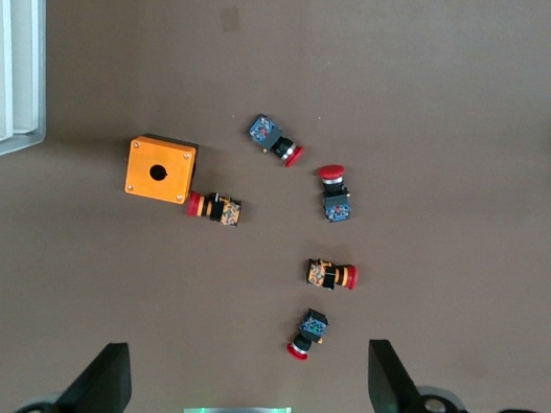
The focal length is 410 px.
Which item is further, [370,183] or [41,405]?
[370,183]

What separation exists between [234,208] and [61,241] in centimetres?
27.0

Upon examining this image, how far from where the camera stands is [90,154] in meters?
0.57

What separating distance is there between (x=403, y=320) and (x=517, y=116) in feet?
1.18

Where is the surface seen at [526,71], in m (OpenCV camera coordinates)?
(0.349, -0.187, 0.552)

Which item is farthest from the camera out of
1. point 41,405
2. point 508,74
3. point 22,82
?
point 508,74

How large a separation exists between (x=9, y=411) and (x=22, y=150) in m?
0.47

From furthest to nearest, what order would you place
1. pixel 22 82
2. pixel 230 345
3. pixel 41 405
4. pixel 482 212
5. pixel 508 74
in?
pixel 230 345 > pixel 482 212 > pixel 508 74 > pixel 22 82 > pixel 41 405

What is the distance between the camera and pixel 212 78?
541 millimetres

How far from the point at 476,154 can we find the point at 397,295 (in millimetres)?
251

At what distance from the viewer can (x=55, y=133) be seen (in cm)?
55.6

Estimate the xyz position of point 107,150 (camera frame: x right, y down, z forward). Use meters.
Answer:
(-0.236, -0.079, 0.566)

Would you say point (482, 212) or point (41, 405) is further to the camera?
point (482, 212)

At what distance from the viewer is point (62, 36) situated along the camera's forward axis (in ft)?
1.70

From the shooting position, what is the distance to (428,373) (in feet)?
2.34

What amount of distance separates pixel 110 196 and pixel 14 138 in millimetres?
142

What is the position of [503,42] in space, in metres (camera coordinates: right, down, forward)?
(0.309, -0.223, 0.539)

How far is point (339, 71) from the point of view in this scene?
544 mm

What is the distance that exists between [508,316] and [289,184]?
442 millimetres

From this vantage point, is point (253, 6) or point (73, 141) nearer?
point (253, 6)

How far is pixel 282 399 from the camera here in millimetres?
719

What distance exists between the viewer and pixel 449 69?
0.55m

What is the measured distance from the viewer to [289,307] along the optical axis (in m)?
0.66
